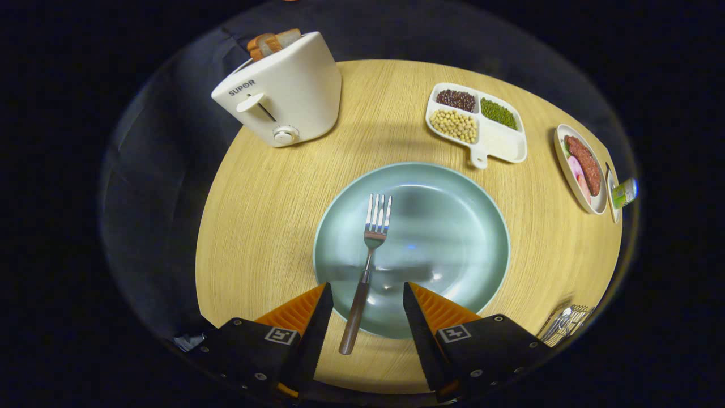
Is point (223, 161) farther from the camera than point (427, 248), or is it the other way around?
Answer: point (223, 161)
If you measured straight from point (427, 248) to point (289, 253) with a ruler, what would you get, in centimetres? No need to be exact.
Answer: 17
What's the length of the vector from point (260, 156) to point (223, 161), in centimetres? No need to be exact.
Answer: 13
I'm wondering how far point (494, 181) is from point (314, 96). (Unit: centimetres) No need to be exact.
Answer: 26
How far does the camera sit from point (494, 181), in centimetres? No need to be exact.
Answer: 20
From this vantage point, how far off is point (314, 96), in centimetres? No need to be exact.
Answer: 18
